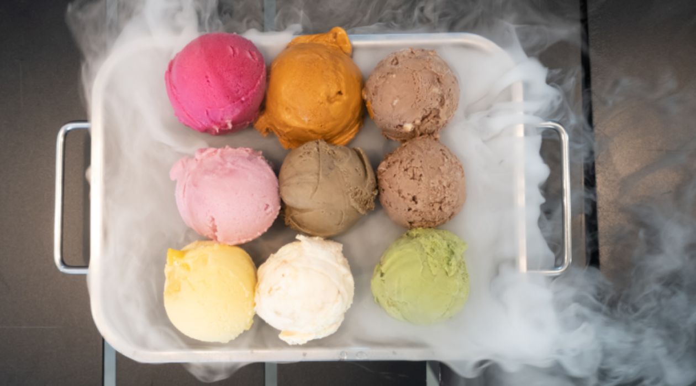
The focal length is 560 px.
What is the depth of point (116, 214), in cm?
35.6
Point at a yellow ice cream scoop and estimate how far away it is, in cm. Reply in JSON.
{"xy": [314, 92], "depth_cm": 32.1}
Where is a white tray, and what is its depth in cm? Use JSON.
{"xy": [364, 245], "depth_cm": 35.7}
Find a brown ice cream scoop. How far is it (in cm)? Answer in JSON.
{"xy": [326, 188], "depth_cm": 32.1}
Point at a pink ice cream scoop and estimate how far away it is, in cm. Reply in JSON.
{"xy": [226, 193], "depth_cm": 32.0}
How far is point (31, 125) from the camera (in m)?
0.430
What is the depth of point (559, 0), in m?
0.429
